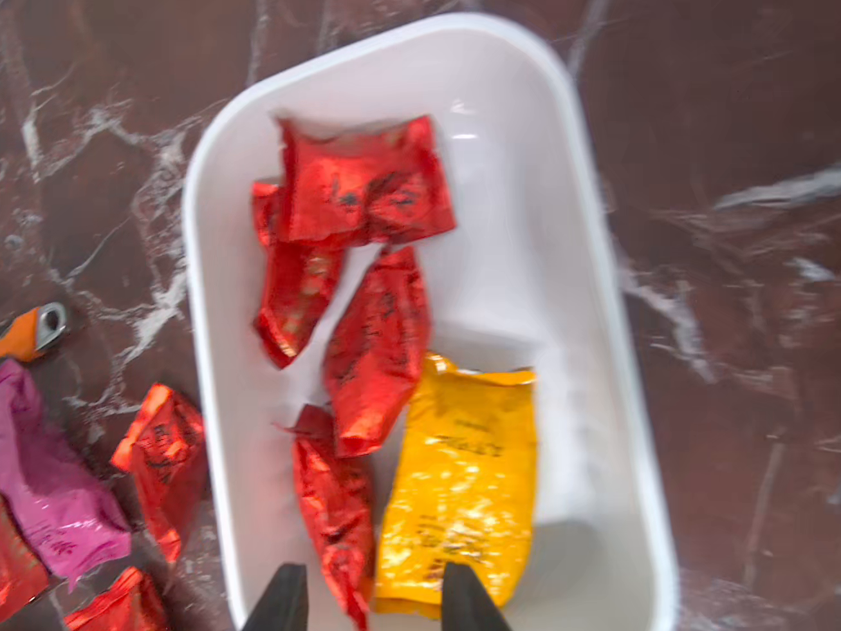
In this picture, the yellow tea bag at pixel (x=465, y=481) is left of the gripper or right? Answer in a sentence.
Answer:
To bring the tool in line with the yellow tea bag at pixel (x=465, y=481), nudge it right.
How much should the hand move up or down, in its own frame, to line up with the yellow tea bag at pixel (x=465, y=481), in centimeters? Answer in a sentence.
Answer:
The up/down offset of the yellow tea bag at pixel (x=465, y=481) from the tool axis, in the end effector's frame, is 4.4 cm down.
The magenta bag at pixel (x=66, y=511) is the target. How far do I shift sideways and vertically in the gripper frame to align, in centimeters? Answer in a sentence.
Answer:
The in-plane displacement from the gripper axis to the magenta bag at pixel (x=66, y=511) amounts to 17.2 cm to the left and 10.2 cm down.
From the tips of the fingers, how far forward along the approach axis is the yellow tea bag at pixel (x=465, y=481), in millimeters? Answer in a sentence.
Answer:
In the gripper's forward direction, the gap from the tips to the yellow tea bag at pixel (x=465, y=481) measures 77 mm.
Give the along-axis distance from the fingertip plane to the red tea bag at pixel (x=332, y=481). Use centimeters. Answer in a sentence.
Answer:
Looking down the gripper's axis, the fingertips are behind the red tea bag at pixel (x=332, y=481) by 7.8 cm.
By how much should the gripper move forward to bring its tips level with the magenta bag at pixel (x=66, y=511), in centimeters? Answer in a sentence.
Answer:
Along the gripper's pointing direction, the magenta bag at pixel (x=66, y=511) lies ahead of the fingertips by 11.4 cm.
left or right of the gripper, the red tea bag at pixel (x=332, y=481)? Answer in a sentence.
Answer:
Measured against the claw, the red tea bag at pixel (x=332, y=481) lies left.
